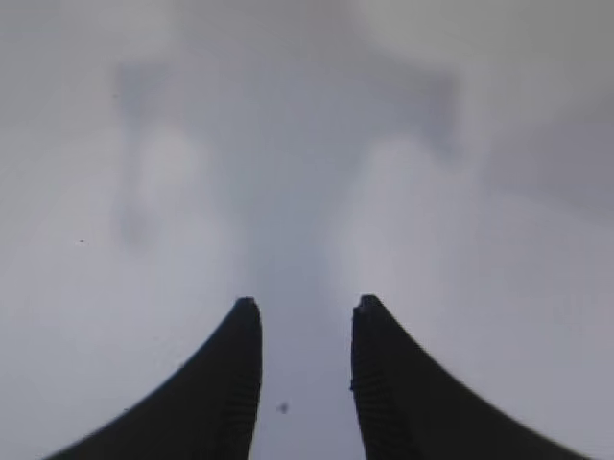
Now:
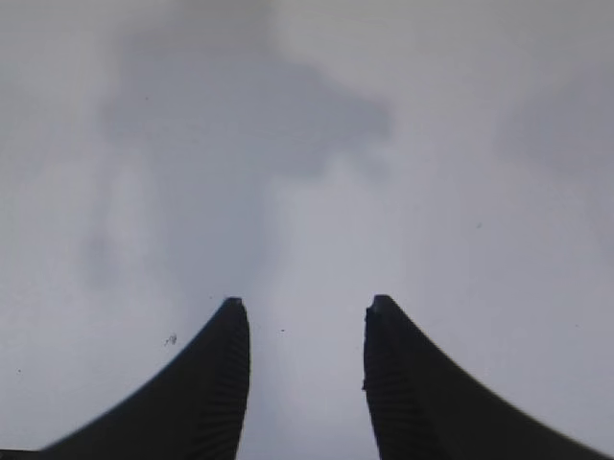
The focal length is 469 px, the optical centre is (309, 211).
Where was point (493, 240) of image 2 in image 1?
out of view
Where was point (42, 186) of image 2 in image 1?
[180, 221]
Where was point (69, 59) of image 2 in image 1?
[230, 80]
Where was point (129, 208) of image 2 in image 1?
[274, 260]
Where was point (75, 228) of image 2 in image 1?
[209, 273]
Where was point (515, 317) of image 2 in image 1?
out of view
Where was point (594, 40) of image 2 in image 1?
out of view
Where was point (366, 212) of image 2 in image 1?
[557, 309]
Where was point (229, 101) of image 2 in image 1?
[413, 154]
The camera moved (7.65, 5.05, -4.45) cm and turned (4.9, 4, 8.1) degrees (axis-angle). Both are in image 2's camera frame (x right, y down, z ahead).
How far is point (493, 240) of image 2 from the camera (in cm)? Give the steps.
Same point in image 1: out of view, so can't triangulate
Depth by eye ≈ 27.6 cm
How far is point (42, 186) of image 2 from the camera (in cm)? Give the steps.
Same point in image 1: (180, 221)
Lens distortion: small
Corrected for the turn = (180, 221) rotated by (-4.9, -4, -8.1) degrees = (149, 283)
Parallax in x = 149 − 42 = 107 px
Pixels from centre = 149 − 309 = -160 px
Depth = (focal length × move right − pixels from centre × move ahead) / parallax = (469 × 7.65 − (-160) × (-4.45)) / 107 = (3587.85 − 712) / 107 = 2875.85 / 107 = 26.9 cm
